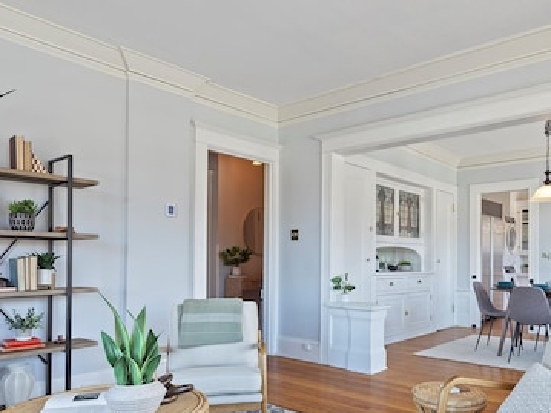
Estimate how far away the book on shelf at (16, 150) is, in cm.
315.0
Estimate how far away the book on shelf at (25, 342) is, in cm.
314.3
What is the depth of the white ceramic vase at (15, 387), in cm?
304.0
